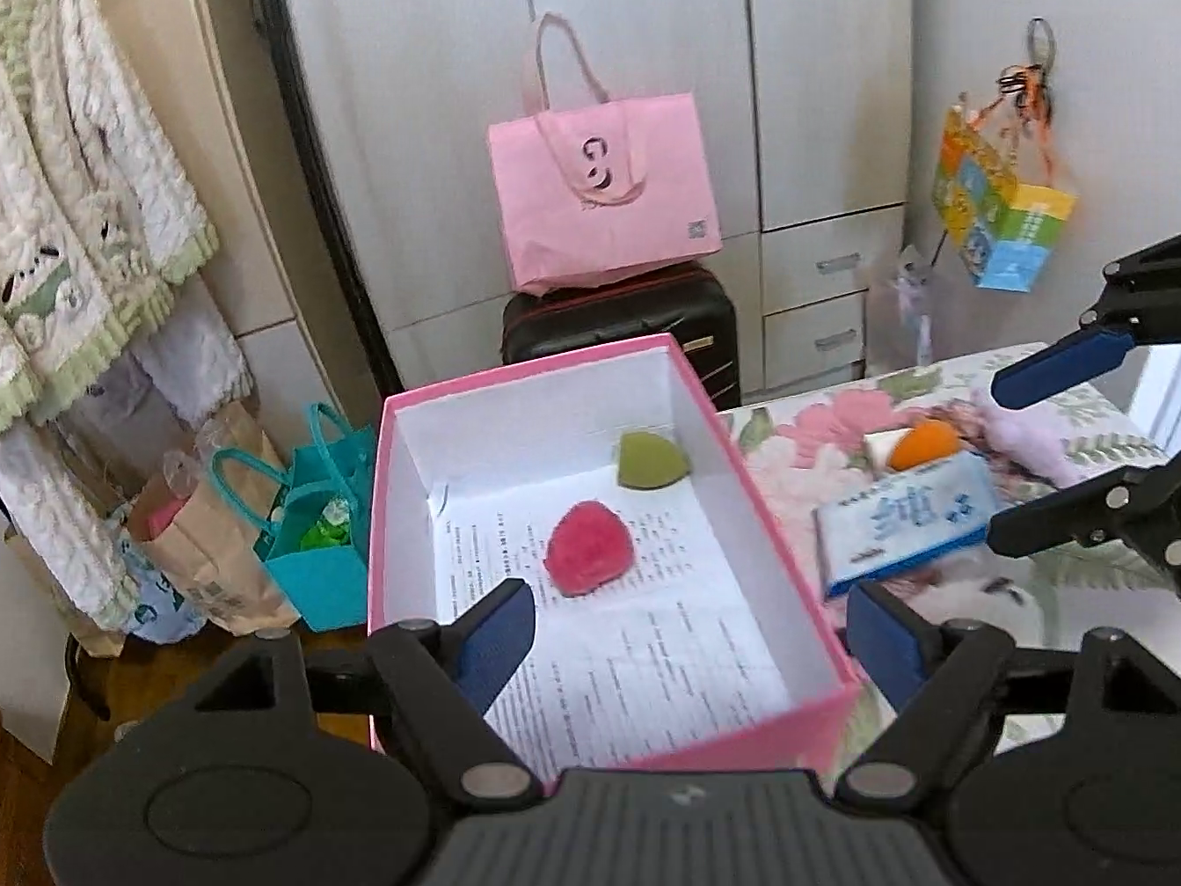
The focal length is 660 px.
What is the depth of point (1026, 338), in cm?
101.5
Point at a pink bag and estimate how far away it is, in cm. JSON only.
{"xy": [605, 194], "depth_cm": 90.6}
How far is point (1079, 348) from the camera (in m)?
0.20
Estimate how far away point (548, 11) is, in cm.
80.7
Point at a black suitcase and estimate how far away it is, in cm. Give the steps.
Position in the image: (683, 301)
Edges: (515, 295), (737, 341)
Apparent span = sqrt((737 - 515)**2 + (341 - 295)**2) = 227 px
Physical span ~ 36.1 cm
Distance = focal length * physical span / apparent span = 660 * 36.1 / 227 = 105.0 cm
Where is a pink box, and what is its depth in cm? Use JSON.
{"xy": [708, 658], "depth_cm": 37.4}
